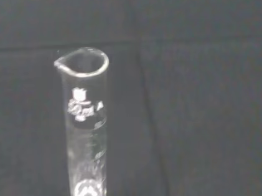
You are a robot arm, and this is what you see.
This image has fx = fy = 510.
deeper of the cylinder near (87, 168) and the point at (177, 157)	point at (177, 157)
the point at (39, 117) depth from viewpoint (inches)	21
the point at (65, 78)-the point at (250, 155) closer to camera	point at (65, 78)
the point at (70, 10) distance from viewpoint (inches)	28
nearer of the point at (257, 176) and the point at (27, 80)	point at (257, 176)
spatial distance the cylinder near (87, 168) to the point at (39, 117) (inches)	8
